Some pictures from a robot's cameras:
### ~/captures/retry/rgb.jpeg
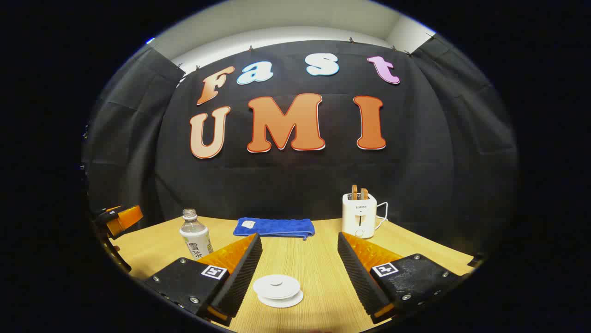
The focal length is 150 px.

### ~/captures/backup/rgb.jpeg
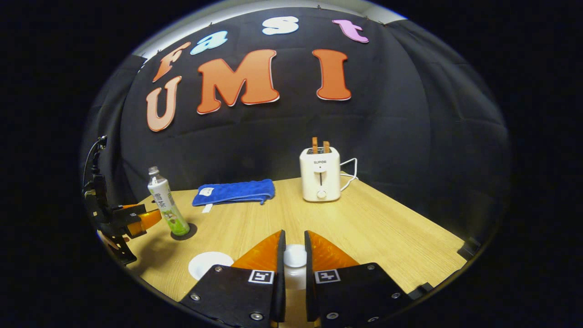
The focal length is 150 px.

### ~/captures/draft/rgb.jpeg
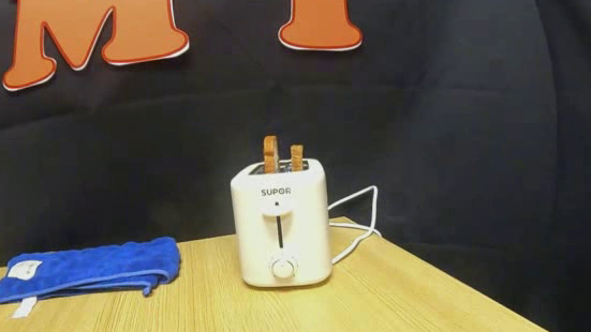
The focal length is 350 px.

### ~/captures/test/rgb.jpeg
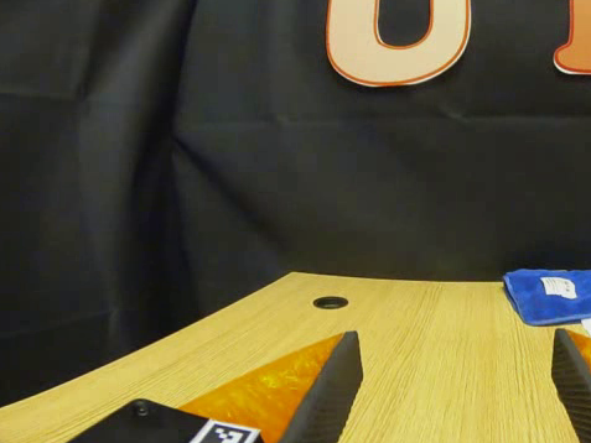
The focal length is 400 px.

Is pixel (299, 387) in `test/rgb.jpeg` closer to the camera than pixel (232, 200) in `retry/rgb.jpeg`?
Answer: Yes
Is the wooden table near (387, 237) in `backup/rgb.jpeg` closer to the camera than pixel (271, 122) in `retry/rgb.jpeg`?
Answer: Yes
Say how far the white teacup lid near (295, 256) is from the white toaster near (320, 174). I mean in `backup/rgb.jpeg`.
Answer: 34.8 centimeters
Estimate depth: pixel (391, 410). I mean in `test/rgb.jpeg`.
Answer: 32.6 centimeters
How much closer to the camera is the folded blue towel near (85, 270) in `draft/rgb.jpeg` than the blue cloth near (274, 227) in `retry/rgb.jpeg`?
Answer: 11.4 centimeters
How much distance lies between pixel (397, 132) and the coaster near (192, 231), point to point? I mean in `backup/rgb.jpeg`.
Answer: 91.5 centimeters
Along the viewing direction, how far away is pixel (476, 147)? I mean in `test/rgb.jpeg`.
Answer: 59.3 centimeters
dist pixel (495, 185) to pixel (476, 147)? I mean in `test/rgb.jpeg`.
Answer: 7.9 centimeters
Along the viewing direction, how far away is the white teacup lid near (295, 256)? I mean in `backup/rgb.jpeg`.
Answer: 10.5 centimeters
